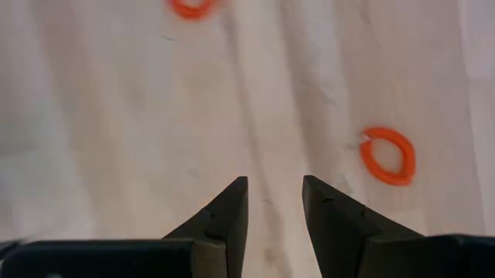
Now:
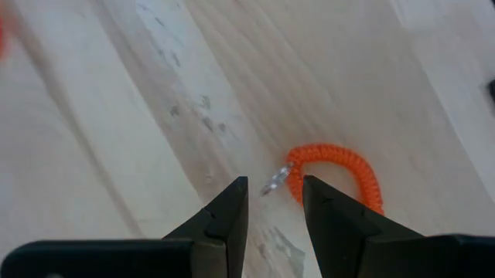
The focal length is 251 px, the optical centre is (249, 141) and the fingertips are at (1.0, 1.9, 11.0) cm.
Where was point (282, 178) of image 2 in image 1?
[358, 144]
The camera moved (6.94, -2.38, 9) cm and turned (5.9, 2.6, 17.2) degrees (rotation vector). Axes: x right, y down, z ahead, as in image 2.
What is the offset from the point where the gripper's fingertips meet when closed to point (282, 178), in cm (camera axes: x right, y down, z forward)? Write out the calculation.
Same point in image 1: (358, 144)
Lens distortion: small
Corrected for the turn = (358, 144) rotated by (-5.9, -2.6, -17.2) degrees = (345, 139)
Parallax in x = 345 - 282 = 63 px
Pixels from centre = 345 - 249 = 96 px
Depth = (focal length * move right - pixels from centre * move ahead) / parallax = (251 * 6.94 - 96 * 9) / 63 = (1741.94 - 864) / 63 = 877.94 / 63 = 13.9 cm
Right of the camera = (x - centre x) * depth / focal length = (282 - 249) * 13.9 / 251 = 1.8 cm
Down from the camera = (y - centre y) * depth / focal length = (178 - 141) * 13.9 / 251 = 2.0 cm
Offset = (right, down, depth) - fingertips = (1.8, 2.0, 13.9) - (1.0, 1.9, 11.0) = (0.8, 0.1, 2.9) cm
Would closing now pinch that exact spot? no
